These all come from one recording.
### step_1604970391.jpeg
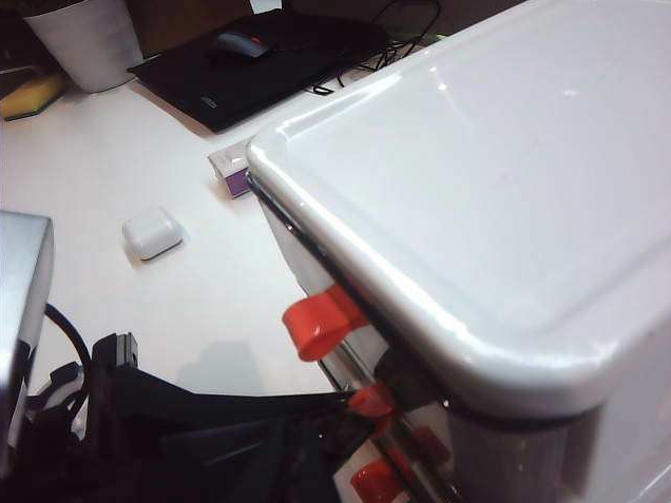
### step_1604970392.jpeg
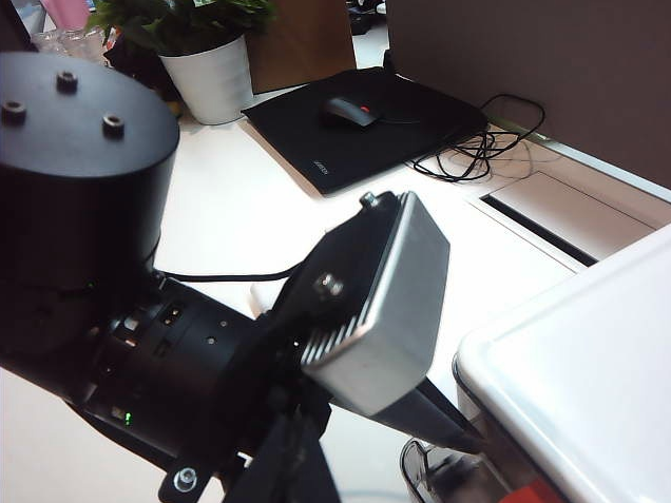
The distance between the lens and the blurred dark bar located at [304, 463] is 83 mm.
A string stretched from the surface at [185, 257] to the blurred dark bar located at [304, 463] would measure 545 mm.
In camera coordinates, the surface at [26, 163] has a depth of 118 mm.
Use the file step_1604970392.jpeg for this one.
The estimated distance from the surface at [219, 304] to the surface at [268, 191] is 507 mm.
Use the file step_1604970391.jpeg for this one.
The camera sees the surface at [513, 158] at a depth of 124 mm.
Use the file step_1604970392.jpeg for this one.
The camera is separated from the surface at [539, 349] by 215 mm.
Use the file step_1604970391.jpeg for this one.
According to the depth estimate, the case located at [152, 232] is 405 mm from the camera.
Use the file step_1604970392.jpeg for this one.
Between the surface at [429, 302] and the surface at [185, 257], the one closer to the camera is the surface at [429, 302].
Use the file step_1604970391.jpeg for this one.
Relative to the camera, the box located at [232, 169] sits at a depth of 440 mm.
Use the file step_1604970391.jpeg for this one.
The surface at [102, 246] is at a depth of 447 mm.
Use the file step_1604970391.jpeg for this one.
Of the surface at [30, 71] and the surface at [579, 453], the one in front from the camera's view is the surface at [579, 453].
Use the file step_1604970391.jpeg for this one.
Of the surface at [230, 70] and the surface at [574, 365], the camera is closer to the surface at [574, 365].
